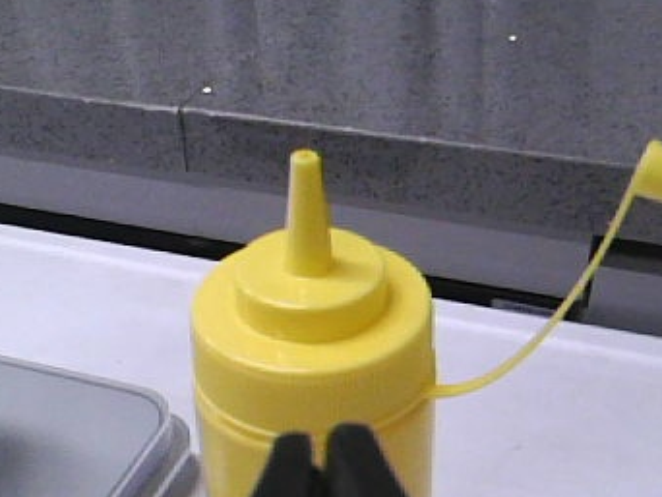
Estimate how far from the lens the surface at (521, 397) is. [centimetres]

45.7 cm

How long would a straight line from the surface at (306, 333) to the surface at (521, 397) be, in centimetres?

26.2 cm

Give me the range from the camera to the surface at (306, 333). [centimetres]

21.9 cm

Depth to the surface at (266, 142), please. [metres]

0.511 m

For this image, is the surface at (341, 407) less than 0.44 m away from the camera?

yes

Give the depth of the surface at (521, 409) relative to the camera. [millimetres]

450 mm

